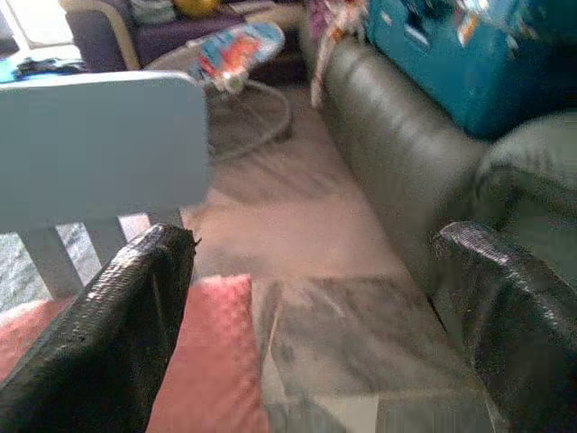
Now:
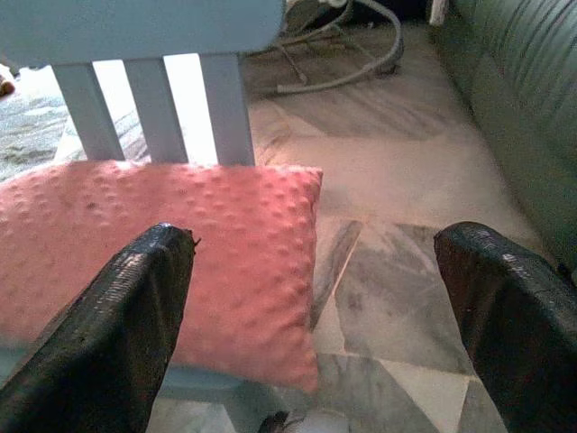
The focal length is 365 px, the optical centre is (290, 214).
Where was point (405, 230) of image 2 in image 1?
[317, 284]
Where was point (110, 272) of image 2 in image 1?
on the gripper
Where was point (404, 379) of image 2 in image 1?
[333, 409]
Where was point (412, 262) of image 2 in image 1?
[326, 310]
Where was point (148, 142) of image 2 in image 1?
hidden
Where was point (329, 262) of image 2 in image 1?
[262, 323]
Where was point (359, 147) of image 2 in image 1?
[270, 212]
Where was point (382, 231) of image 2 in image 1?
[300, 287]
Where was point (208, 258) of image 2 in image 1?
[187, 378]
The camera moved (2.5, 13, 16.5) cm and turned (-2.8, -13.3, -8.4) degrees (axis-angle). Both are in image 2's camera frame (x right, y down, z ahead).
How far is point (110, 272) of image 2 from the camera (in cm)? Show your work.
In image 1: it moves with the camera, so can't triangulate
Depth by eye: about 6.8 cm
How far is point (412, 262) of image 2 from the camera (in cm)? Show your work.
In image 1: (326, 310)
Lens distortion: small
With the camera's turn undone = (326, 310) rotated by (2.8, 13.3, 8.4) degrees = (400, 306)
Shift in y = 306 - 262 = 44 px
Pixels from centre = 306 - 214 = 92 px
Depth = (focal length * move down - pixels from centre * move ahead) / shift = (365 * 13 - 92 * 16.5) / 44 = (4745 - 1518) / 44 = 3227 / 44 = 73.3 cm
